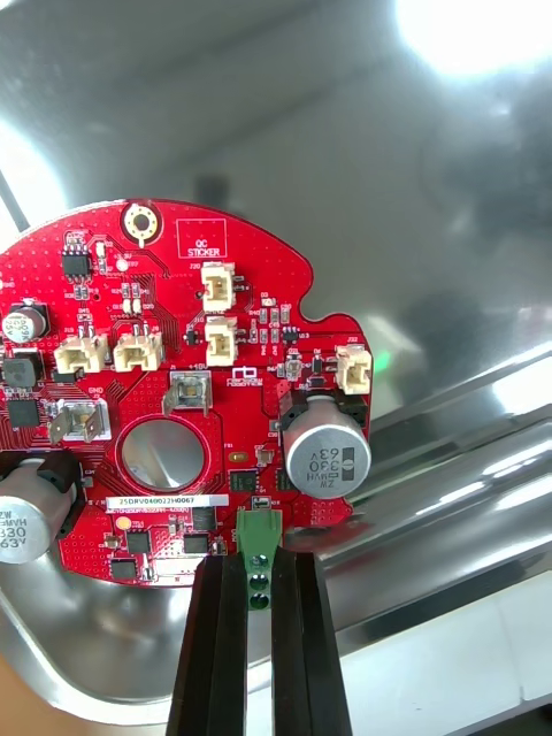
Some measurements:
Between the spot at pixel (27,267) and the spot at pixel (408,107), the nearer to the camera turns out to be the spot at pixel (27,267).
